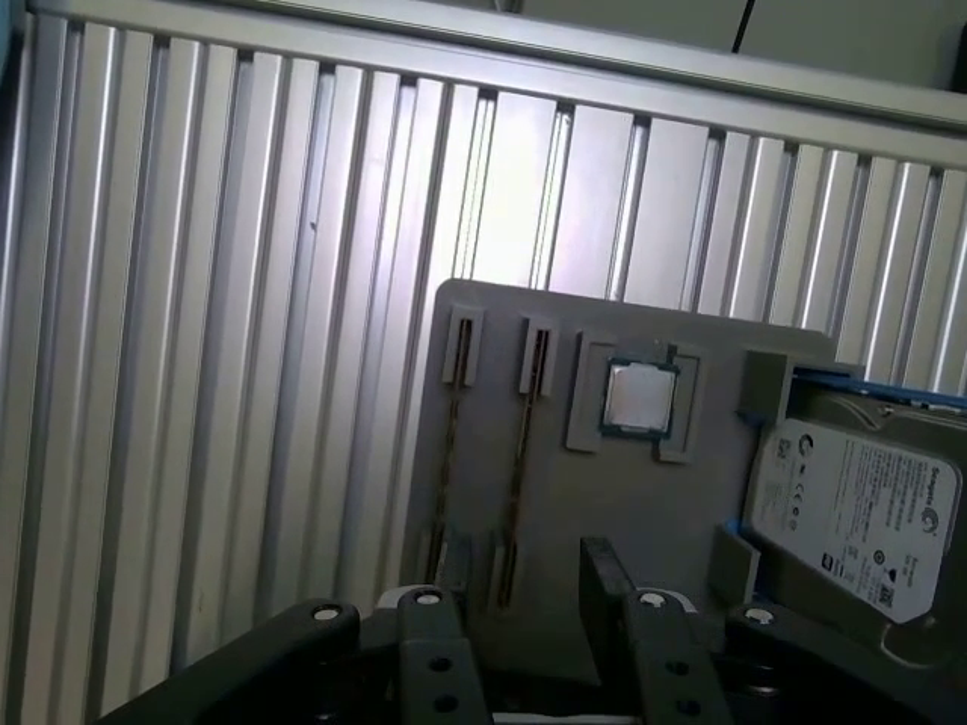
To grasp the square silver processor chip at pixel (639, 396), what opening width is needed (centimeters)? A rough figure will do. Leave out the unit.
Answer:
3
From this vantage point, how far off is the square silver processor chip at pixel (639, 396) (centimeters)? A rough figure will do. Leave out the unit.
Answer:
29
